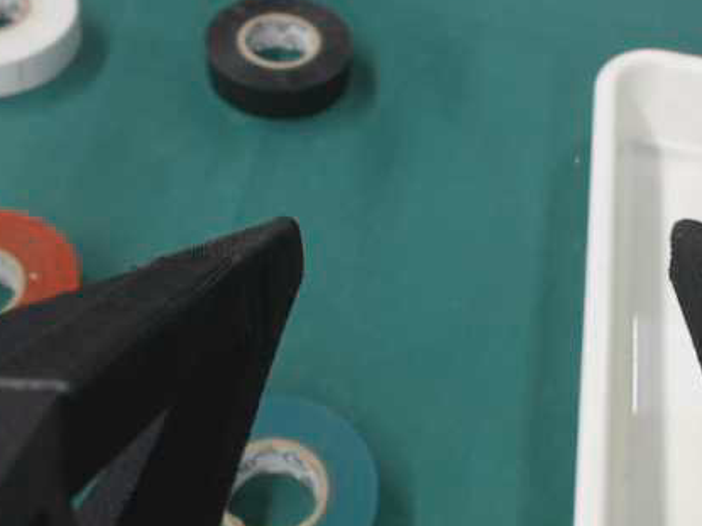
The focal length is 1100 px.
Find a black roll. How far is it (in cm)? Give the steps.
Pixel: (300, 83)
Edges: (208, 55), (351, 55)
Size in pixels = 351 - 208 = 143 px
Actual size ≈ 6.2 cm
Depth = focal length * actual size / size in pixels = 1100 * 6.2 / 143 = 47.7 cm
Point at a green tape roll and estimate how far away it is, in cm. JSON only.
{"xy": [307, 443], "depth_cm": 37.1}
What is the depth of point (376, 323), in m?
0.42
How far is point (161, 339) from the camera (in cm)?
10.6
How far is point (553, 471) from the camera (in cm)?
39.6
